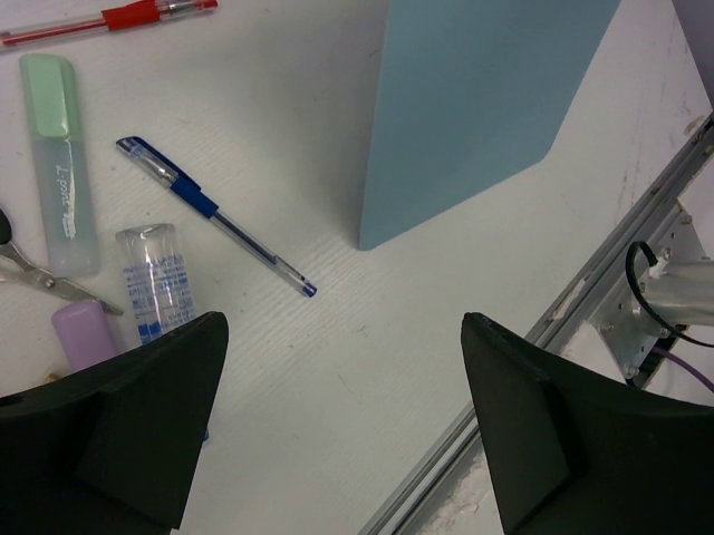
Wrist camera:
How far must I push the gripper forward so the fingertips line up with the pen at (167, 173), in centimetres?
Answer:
Roughly 12.7 centimetres.
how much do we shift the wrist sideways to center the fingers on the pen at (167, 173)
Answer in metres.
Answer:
Something like 0.108 metres left.
